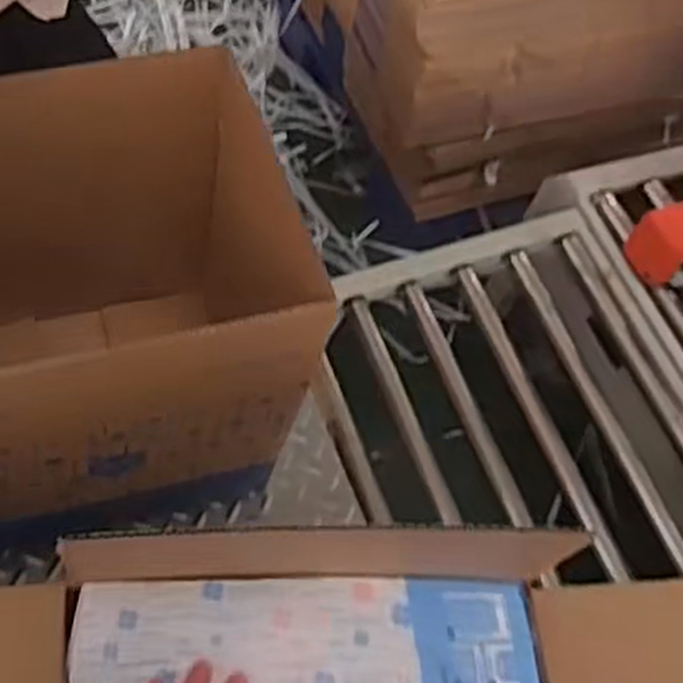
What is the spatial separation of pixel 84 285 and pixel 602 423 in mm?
639

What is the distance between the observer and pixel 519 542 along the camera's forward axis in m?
0.750

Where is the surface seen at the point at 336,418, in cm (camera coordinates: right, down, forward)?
(-1.2, 8.6, 112.2)

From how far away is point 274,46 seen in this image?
1.949 m

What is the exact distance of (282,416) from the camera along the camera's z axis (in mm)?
856

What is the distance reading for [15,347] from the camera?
3.414 feet

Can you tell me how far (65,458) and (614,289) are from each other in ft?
2.525

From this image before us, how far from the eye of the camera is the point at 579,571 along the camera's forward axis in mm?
1071

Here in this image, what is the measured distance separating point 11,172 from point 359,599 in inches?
19.67

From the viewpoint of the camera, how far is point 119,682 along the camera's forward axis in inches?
25.08

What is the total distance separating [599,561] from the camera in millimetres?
1087

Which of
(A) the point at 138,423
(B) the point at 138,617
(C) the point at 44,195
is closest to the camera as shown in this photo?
(B) the point at 138,617

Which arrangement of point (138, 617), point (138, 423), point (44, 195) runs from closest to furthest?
point (138, 617), point (138, 423), point (44, 195)

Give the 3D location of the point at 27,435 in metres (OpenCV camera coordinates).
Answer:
(-0.246, 0.074, 0.707)

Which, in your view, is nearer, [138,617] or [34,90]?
[138,617]

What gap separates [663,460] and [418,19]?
2.004 ft

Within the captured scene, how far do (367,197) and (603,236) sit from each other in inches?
24.60

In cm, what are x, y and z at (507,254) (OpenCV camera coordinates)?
(20.9, -11.9, 125.8)

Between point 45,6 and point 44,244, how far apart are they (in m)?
0.290

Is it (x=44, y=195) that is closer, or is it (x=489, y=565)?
(x=489, y=565)

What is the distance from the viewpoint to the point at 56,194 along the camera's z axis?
90.7 cm

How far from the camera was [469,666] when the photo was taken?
70.6 centimetres
